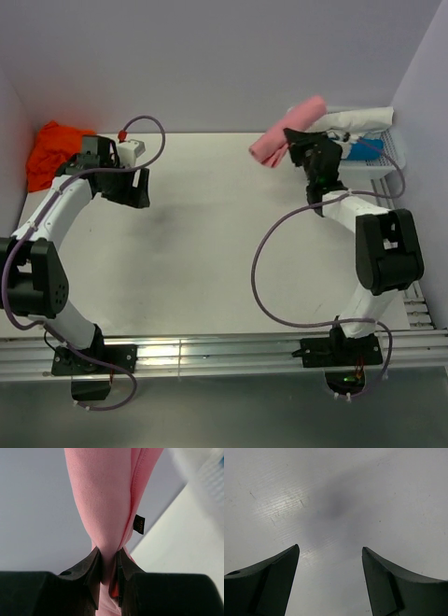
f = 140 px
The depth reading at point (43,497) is 14.4 in.
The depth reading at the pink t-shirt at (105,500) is 4.3 in.
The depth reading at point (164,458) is 11.8 in.
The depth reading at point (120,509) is 4.4 in.
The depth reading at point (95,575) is 3.4 in.
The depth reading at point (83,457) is 4.0 in.
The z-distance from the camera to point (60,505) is 15.5 in.
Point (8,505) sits 15.0 in from the camera.
